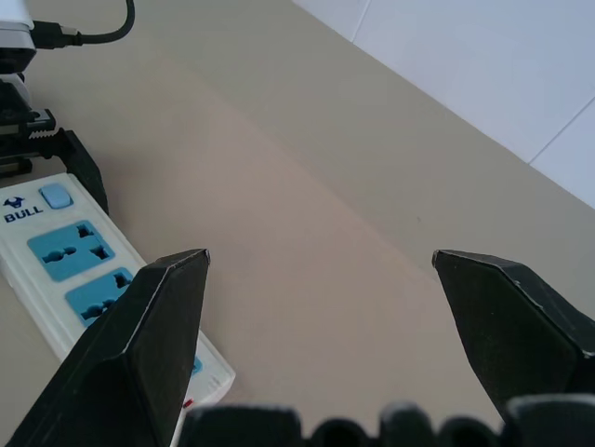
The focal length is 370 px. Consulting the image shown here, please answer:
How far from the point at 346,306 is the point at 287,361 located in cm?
7.1

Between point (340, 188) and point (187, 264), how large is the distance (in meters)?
0.320

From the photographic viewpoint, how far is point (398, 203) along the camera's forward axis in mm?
409

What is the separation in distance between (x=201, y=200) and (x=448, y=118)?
1.584 feet

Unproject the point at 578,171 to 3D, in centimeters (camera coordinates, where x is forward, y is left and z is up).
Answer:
(50.6, -39.7, 7.1)

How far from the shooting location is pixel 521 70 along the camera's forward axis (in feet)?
1.637

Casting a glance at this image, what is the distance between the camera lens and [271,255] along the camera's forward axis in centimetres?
30.5

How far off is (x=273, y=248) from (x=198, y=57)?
0.303m

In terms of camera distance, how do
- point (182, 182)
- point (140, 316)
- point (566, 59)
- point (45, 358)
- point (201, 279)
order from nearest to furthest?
point (140, 316)
point (201, 279)
point (45, 358)
point (182, 182)
point (566, 59)

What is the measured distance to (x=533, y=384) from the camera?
0.066m

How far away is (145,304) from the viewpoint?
0.215 ft

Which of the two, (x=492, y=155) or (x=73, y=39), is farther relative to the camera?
(x=492, y=155)

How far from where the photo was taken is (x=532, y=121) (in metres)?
0.515

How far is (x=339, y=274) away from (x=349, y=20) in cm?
48.2

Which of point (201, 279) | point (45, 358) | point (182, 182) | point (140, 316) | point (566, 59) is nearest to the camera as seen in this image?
point (140, 316)

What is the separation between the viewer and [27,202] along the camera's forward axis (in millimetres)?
223

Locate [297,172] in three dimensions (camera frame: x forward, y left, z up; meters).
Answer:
(0.385, -0.005, 0.052)

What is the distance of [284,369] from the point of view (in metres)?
0.244

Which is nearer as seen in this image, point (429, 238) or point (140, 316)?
point (140, 316)

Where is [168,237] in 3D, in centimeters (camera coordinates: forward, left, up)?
(28.0, 9.5, -1.2)

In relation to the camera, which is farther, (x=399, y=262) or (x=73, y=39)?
(x=399, y=262)

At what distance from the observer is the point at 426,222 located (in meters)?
0.404

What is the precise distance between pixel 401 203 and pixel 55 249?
329mm
